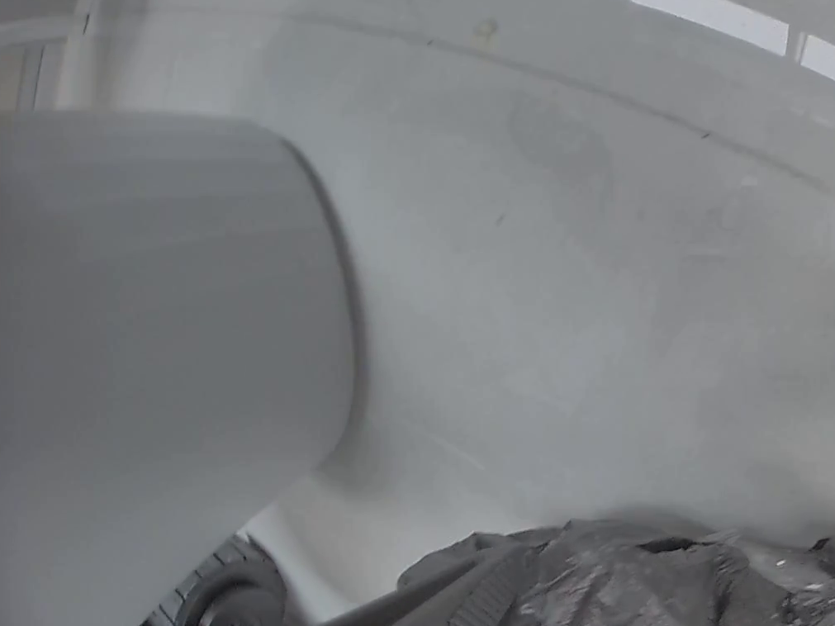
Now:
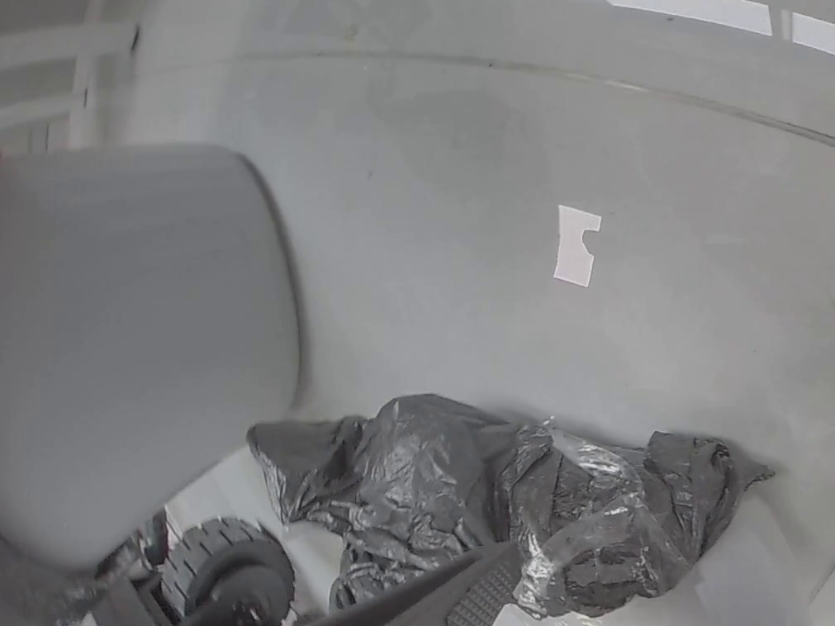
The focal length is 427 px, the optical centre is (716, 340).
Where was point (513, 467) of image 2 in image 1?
[716, 594]
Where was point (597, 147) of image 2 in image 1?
[829, 271]
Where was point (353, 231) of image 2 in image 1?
[461, 282]
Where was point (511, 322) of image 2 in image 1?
[678, 425]
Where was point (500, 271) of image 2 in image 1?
[678, 373]
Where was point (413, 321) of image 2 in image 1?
[537, 400]
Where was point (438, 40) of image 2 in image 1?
[633, 82]
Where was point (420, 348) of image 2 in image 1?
[541, 428]
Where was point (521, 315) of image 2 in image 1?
[693, 421]
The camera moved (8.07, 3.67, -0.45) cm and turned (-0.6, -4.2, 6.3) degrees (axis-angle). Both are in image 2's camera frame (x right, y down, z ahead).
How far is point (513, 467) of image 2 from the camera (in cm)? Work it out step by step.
Match in image 1: (716, 594)
Lens distortion: too large to triangulate
Estimated depth ≈ 12.1 cm
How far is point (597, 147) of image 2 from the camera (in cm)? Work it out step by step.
Match in image 1: (829, 271)
Lens distortion: too large to triangulate
Estimated depth ≈ 13.0 cm
